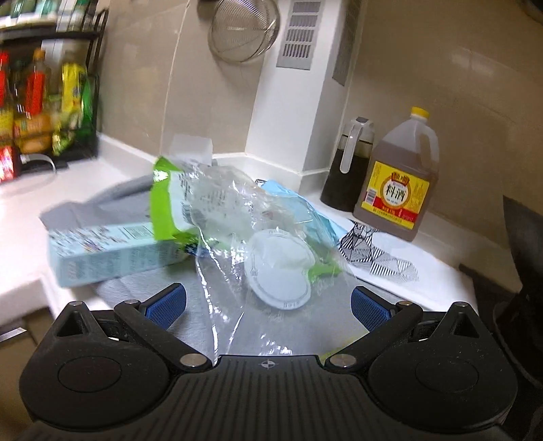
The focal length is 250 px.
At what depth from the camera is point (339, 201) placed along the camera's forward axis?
0.51 m

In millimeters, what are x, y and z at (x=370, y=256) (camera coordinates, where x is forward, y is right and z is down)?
(326, 139, 42)

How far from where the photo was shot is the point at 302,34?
40.5 centimetres

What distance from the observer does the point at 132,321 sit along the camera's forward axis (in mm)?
71

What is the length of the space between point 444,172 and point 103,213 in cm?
62.7

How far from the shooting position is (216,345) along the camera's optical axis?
15.8cm

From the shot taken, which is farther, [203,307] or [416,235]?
[416,235]

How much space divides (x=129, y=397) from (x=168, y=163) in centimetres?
23.1

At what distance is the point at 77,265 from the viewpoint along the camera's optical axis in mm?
147

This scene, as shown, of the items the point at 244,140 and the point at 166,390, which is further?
the point at 244,140

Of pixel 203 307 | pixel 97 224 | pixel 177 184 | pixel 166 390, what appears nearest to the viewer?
pixel 166 390

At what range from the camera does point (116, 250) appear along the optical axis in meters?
0.17

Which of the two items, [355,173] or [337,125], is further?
[337,125]

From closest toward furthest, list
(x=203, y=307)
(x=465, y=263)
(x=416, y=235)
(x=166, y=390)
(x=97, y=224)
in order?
(x=166, y=390), (x=203, y=307), (x=97, y=224), (x=465, y=263), (x=416, y=235)

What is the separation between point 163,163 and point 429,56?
1.913 ft

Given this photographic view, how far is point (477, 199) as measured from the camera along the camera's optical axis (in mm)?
420

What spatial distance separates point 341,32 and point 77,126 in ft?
2.03

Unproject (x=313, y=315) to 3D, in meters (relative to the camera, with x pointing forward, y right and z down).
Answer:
(0.210, 0.038, 0.079)

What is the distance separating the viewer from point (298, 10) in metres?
0.39

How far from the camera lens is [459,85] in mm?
374

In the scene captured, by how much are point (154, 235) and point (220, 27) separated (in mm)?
379

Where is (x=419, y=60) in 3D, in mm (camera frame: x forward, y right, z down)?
(405, 337, -370)

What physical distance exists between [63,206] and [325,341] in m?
0.33
